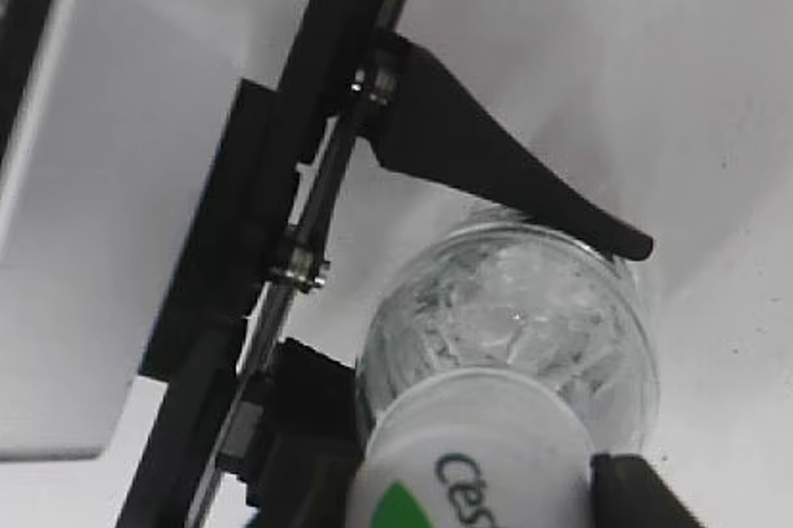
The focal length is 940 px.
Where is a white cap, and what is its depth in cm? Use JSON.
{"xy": [469, 502], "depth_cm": 11.3}
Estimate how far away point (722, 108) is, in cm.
26.2
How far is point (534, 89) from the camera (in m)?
0.268
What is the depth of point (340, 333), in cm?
29.2
